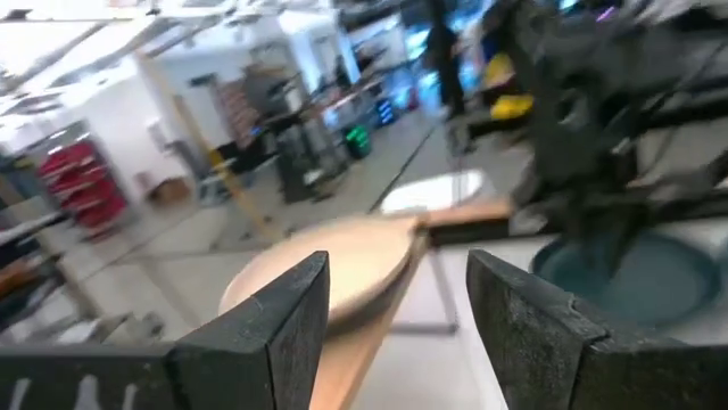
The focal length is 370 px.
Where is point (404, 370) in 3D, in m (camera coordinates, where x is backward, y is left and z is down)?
(-0.451, -0.046, 0.199)

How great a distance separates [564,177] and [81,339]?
9.586 ft

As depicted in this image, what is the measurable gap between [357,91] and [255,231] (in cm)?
247.8

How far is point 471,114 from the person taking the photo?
954 mm

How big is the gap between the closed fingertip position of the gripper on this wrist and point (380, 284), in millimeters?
198

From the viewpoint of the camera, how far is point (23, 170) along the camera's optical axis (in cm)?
224.1

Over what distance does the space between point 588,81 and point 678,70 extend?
0.063 m

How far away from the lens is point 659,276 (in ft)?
1.432

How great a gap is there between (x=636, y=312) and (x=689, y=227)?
20.2 centimetres

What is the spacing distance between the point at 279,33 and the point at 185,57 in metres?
1.298

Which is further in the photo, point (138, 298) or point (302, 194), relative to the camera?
point (302, 194)

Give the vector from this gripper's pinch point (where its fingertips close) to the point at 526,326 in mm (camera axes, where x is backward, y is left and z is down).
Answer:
(35, -22, 5)

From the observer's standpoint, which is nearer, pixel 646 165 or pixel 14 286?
pixel 646 165

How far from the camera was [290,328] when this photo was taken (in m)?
0.069

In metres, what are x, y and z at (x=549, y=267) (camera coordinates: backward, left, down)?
(-0.503, -0.252, 0.081)

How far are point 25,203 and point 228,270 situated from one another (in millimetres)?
1351

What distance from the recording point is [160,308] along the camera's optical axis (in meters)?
2.824

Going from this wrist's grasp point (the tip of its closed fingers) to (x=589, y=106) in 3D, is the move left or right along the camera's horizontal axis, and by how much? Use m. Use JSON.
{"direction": "right", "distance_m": 0.189}

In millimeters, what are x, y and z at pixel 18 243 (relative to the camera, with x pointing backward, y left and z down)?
(-2151, 2056, 205)

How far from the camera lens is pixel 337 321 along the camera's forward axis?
29.1 centimetres

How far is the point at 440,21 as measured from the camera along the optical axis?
0.896 metres

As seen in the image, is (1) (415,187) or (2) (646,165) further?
(1) (415,187)

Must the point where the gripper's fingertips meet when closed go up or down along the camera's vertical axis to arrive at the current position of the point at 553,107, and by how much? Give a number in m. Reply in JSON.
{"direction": "up", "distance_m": 0.115}

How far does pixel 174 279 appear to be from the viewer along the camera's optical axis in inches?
127.10

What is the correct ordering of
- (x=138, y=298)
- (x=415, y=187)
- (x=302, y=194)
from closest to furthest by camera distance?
(x=415, y=187) → (x=138, y=298) → (x=302, y=194)

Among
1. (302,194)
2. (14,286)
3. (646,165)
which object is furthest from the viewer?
(302,194)

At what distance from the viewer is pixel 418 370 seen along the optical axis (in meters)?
0.444
